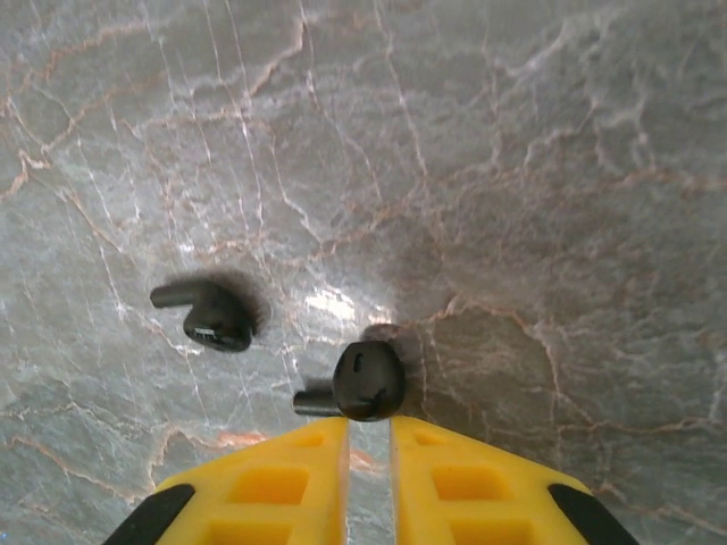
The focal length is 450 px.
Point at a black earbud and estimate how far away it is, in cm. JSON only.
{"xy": [218, 323], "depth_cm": 10.3}
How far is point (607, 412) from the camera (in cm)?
7.8
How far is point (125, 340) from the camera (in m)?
0.14
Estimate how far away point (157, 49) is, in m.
0.10
